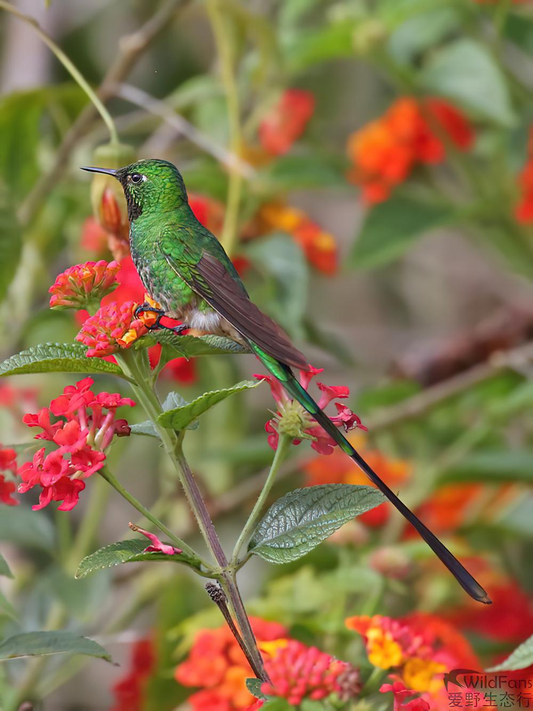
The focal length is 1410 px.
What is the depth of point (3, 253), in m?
0.494
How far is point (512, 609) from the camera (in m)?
0.606
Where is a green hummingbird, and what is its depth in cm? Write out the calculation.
Location: (225, 305)
Edges: (90, 167), (481, 601)
Size in the image = √((481 − 90)² + (601 − 167)²) = 584 px
True size ≈ 15.8 cm
Depth = focal length × true size ÷ size in the image = 1410 × 15.8 ÷ 584 = 38.1 cm
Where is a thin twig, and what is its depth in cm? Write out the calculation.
Location: (183, 128)
Edges: (116, 84), (253, 175)
Size in the image = √((253 − 116)² + (175 − 84)²) = 164 px
True size ≈ 6.4 cm
Depth = focal length × true size ÷ size in the image = 1410 × 6.4 ÷ 164 = 55.0 cm
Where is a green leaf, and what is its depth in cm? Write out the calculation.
Location: (309, 520)
Edges: (248, 548), (374, 488)
Size in the image = √((374 − 248)² + (548 − 488)²) = 140 px
True size ≈ 3.4 cm
Depth = focal length × true size ÷ size in the image = 1410 × 3.4 ÷ 140 = 34.2 cm
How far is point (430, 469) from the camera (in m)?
0.659
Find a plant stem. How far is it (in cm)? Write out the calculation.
Location: (193, 497)
Edges: (130, 350), (266, 680)
Size in the image = √((266 − 130)² + (680 − 350)²) = 357 px
True size ≈ 8.4 cm
Depth = focal length × true size ÷ size in the image = 1410 × 8.4 ÷ 357 = 33.2 cm
